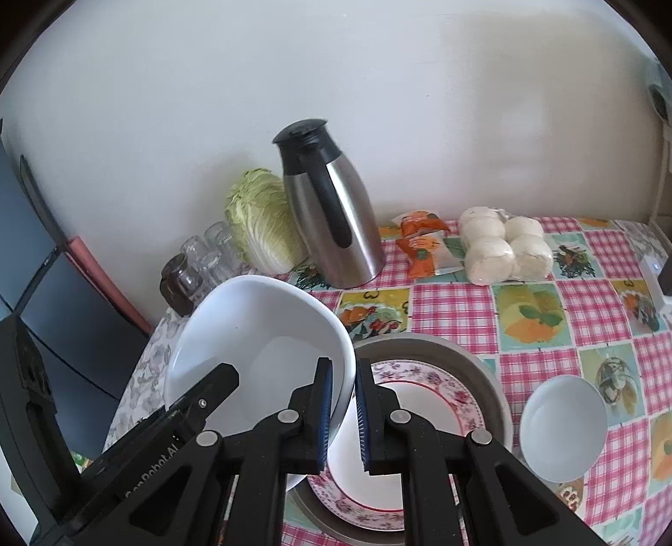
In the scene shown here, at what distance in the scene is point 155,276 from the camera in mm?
958

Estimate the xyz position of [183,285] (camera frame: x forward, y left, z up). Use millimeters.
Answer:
(553, 363, -22)

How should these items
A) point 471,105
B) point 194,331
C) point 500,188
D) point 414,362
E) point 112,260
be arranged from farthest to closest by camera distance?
1. point 112,260
2. point 500,188
3. point 471,105
4. point 414,362
5. point 194,331

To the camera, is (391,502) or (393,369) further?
(393,369)

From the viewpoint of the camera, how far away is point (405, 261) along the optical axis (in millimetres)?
460

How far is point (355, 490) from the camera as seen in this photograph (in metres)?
0.197

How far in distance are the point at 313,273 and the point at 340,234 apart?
20.0cm

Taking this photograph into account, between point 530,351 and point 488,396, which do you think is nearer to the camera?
point 488,396

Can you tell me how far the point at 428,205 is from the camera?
0.528 meters

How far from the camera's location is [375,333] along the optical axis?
0.370 meters

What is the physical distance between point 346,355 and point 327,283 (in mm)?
377

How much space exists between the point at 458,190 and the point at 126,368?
5.328 ft

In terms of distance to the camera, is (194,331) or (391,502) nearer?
(194,331)

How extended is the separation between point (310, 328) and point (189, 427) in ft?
0.250

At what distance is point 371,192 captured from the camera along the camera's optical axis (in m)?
0.540

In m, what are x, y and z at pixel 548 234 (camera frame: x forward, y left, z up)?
(0.387, -0.410, 0.085)

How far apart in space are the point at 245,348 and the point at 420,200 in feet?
1.596

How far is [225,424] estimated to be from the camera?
142 millimetres

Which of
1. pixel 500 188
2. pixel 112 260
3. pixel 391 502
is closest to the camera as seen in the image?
pixel 391 502

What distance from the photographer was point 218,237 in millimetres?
578

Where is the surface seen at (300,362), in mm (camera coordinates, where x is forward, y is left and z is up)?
(139, 20, -49)

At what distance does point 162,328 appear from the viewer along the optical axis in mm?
569

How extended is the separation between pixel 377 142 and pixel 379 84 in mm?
120
